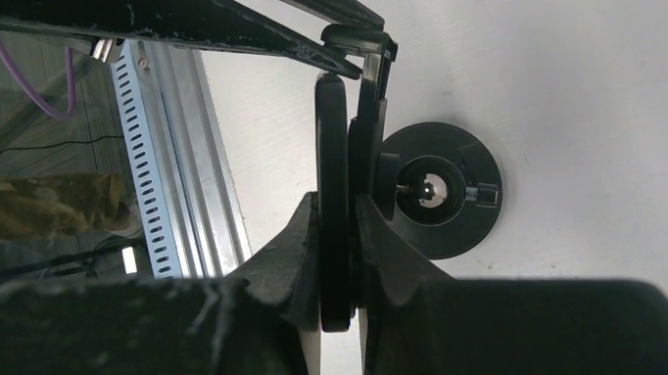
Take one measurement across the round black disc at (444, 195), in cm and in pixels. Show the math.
Real size: about 10.8 cm
Edge pixels: (435, 122), (453, 256)
Size in the image = sqrt((453 - 435)^2 + (256 - 122)^2) = 135 px
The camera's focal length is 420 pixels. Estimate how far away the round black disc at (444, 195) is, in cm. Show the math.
Distance from the camera = focal length * real size / size in the image = 420 * 10.8 / 135 = 33.6 cm
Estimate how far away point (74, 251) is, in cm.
128.9
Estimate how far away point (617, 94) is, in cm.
31.8
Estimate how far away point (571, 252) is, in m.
0.32
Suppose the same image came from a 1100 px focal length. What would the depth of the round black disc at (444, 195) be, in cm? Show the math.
Distance from the camera = focal length * real size / size in the image = 1100 * 10.8 / 135 = 88.0 cm
